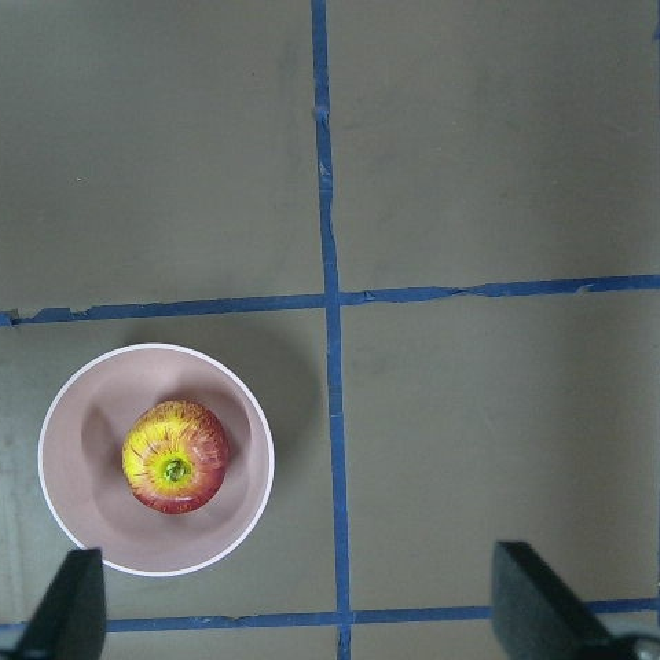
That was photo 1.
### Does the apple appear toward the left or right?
Left

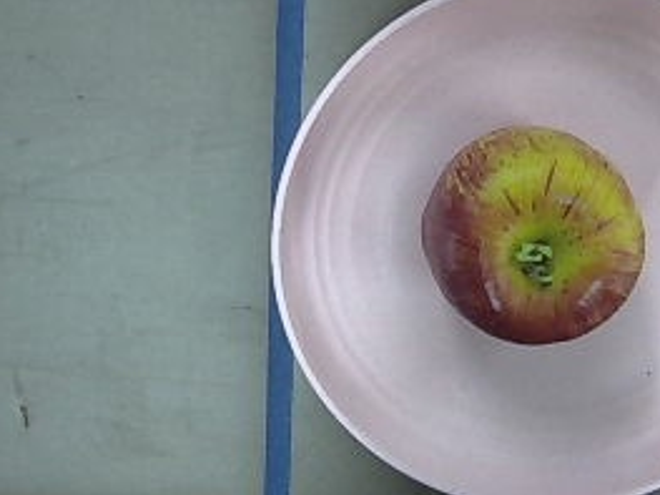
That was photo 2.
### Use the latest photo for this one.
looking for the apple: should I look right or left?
Right

